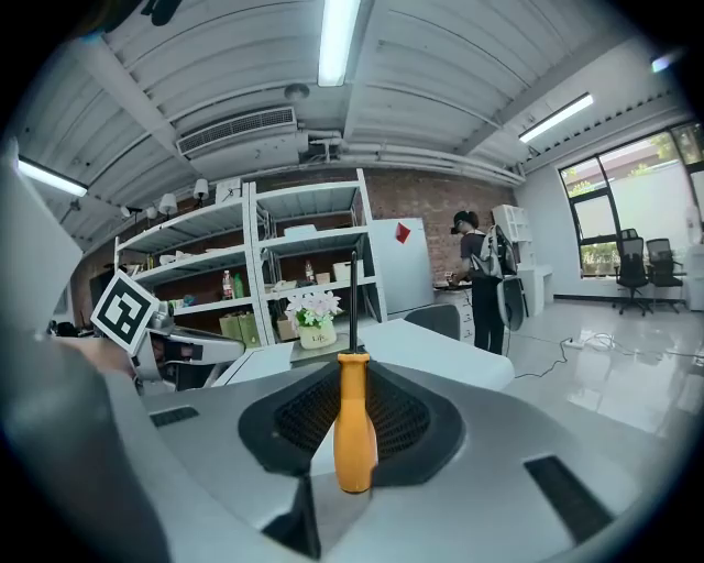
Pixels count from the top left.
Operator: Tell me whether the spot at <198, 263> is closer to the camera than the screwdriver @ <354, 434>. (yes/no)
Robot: no
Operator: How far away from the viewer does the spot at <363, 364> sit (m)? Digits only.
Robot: 0.11
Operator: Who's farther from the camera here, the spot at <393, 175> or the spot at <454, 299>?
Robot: spot at <393, 175>
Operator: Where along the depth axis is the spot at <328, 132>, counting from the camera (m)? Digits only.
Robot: 1.49
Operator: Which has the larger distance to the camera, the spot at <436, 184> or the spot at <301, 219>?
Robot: spot at <436, 184>
